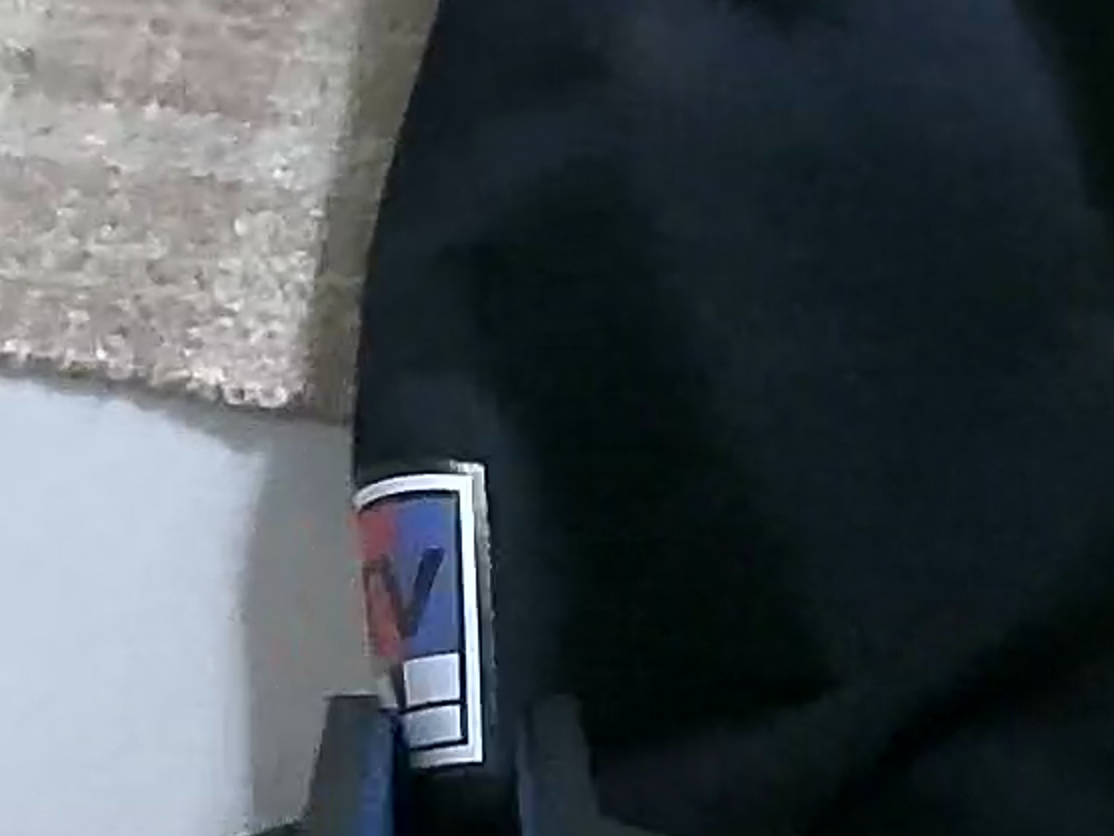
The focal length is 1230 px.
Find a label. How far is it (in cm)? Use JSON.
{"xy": [425, 523], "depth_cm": 12.4}
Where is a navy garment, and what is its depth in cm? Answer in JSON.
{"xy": [1101, 487], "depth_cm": 13.1}
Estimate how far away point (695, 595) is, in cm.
12.5
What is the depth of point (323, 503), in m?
0.14
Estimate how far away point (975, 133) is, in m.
0.14
